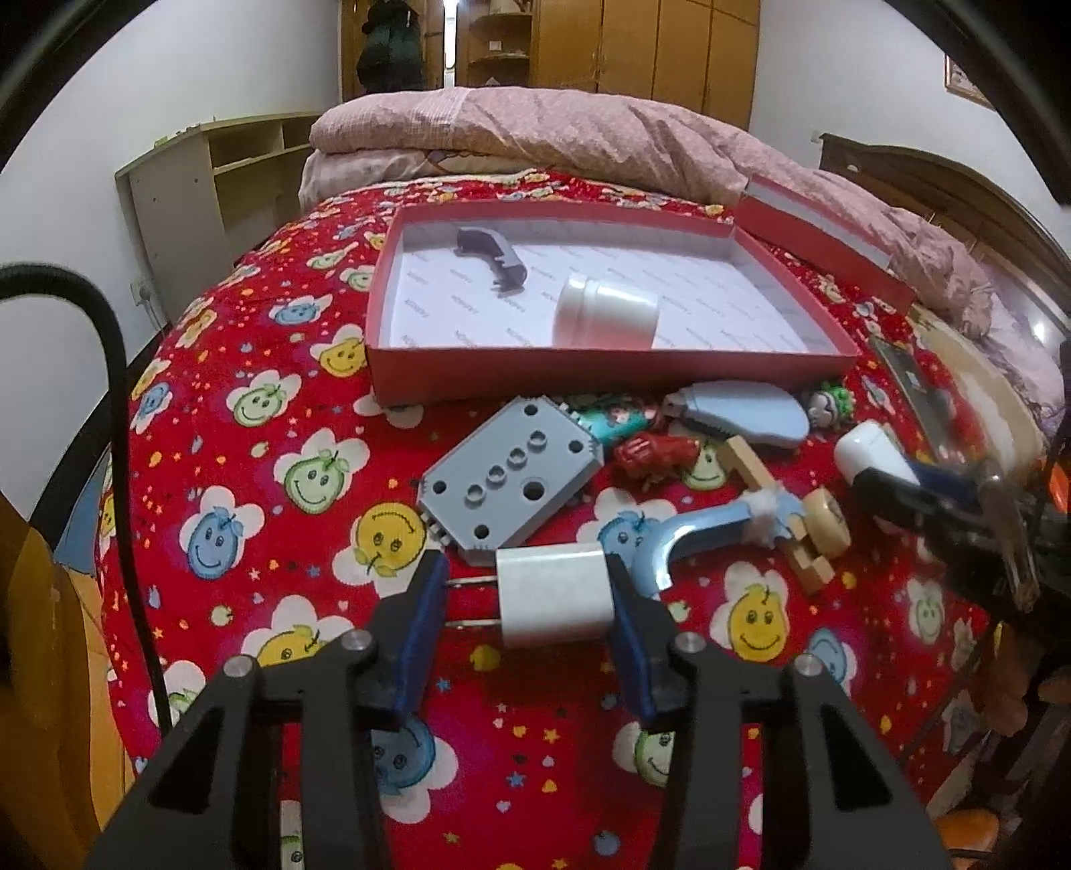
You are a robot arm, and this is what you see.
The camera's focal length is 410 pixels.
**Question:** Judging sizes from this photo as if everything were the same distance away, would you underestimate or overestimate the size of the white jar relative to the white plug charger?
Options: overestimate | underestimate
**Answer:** underestimate

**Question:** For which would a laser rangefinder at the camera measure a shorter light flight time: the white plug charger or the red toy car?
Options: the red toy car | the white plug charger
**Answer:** the white plug charger

